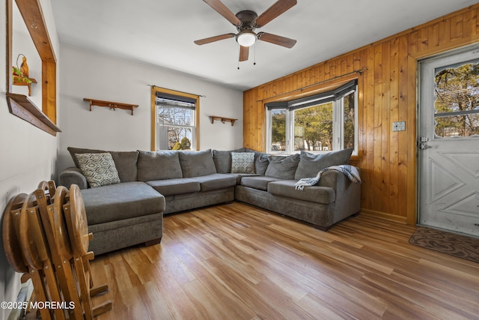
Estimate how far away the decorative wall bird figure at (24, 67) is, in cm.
185.5
